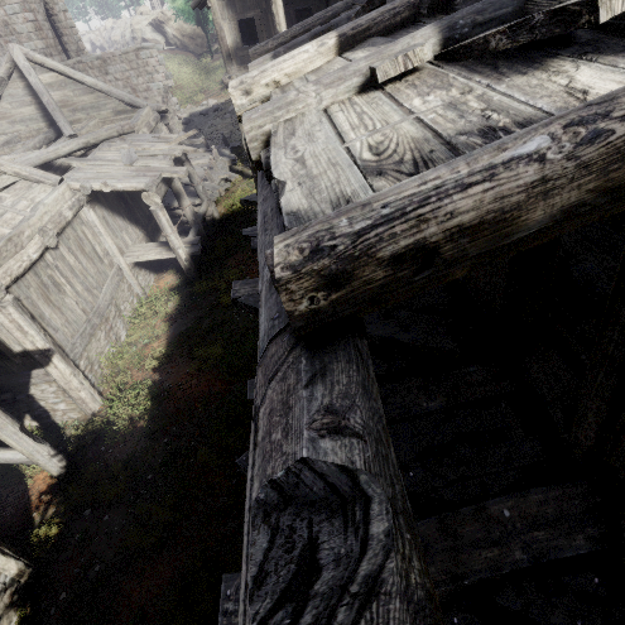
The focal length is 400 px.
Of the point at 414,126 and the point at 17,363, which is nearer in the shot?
the point at 414,126

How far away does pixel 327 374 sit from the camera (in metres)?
1.45

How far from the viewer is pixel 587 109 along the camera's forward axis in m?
1.32

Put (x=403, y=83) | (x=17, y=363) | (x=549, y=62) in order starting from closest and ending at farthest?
(x=549, y=62) → (x=403, y=83) → (x=17, y=363)

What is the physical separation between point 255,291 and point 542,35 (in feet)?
15.7

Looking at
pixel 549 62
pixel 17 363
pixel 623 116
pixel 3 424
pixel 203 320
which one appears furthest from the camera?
pixel 203 320

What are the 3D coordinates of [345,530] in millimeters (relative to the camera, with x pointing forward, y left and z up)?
(1068, -91, -588)

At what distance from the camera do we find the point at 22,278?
10.6 metres

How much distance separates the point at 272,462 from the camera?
1.29 meters

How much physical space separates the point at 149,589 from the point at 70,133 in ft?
58.4

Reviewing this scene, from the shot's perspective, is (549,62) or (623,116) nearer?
(623,116)

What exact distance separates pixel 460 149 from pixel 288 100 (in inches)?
74.5

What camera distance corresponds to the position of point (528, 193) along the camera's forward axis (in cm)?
131

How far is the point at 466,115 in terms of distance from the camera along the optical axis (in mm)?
2025

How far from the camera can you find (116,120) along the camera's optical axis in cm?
2043

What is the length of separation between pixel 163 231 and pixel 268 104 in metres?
11.9

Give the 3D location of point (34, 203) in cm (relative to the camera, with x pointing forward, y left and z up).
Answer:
(1197, 762, 299)

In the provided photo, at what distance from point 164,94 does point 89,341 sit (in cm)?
2156

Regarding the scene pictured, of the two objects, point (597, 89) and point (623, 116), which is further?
point (597, 89)

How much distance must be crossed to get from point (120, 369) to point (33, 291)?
326 cm

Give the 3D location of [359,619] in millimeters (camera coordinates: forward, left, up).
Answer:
(836, -101, -651)

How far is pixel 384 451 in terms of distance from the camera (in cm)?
125

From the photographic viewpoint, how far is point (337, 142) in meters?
2.46
